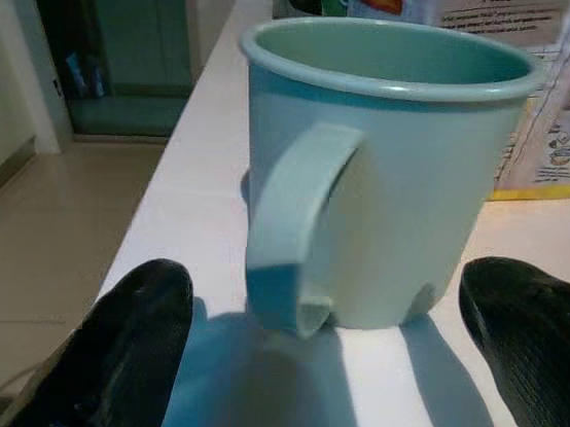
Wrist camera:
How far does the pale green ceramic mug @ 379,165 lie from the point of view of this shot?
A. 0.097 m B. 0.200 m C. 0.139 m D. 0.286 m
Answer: A
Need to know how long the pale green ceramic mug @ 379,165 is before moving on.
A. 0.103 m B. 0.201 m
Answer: A
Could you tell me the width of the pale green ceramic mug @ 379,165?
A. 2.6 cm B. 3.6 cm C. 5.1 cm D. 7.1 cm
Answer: D
